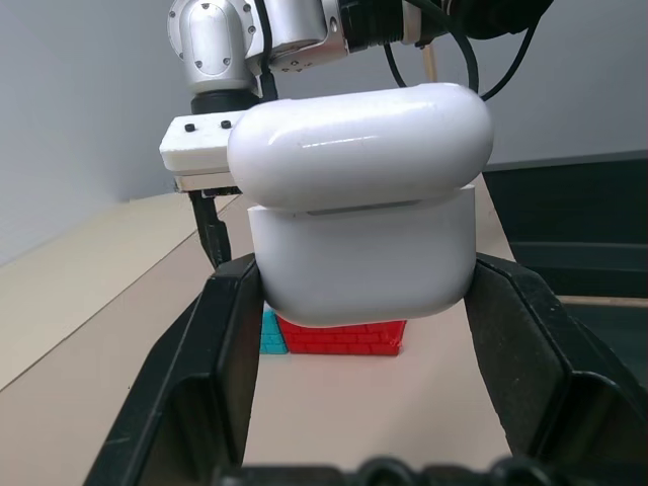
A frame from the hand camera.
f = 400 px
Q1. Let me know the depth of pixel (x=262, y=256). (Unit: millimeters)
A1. I'd estimate 88 mm.

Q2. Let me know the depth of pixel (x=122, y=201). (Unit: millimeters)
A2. I'd estimate 873 mm.

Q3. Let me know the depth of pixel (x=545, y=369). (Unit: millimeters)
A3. I'd estimate 61 mm.

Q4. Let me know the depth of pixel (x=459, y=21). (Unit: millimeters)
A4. I'd estimate 263 mm.

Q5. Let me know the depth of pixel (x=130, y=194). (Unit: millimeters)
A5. I'd estimate 895 mm.

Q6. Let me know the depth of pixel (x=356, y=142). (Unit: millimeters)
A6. I'd estimate 69 mm.

